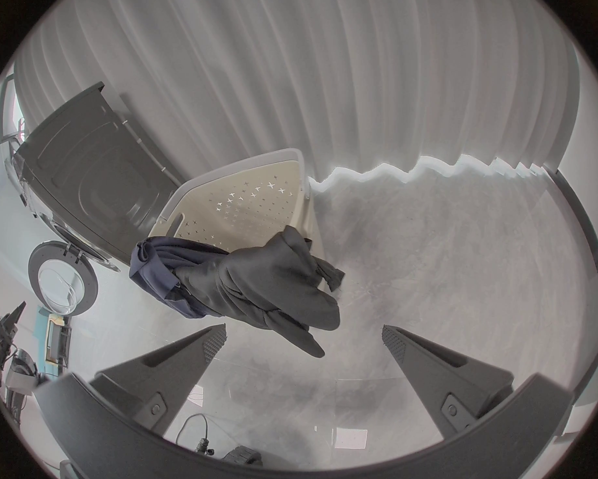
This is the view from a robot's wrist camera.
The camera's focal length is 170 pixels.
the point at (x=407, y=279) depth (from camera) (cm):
43.8
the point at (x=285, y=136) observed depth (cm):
59.1
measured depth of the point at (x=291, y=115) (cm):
52.0
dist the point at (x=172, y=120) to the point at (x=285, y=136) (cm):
51.6
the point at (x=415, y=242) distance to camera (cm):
49.1
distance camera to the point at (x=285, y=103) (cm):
48.8
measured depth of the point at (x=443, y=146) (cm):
54.0
